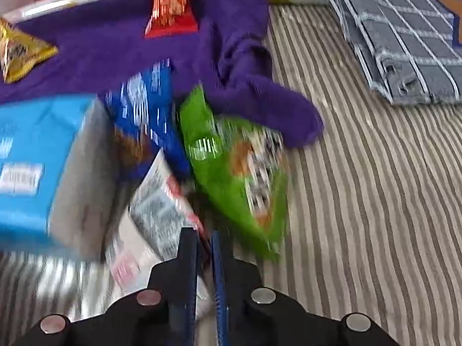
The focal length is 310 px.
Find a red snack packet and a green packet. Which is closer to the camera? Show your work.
Red snack packet: at (172, 18), depth ≈ 29.7 cm
Green packet: at (236, 157), depth ≈ 14.6 cm
Comparison: 14.6 < 29.7
Answer: green packet
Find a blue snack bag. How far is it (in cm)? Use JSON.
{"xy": [139, 108], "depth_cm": 15.8}
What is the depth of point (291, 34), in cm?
29.1
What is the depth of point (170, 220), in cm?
12.9
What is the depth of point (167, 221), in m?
0.131
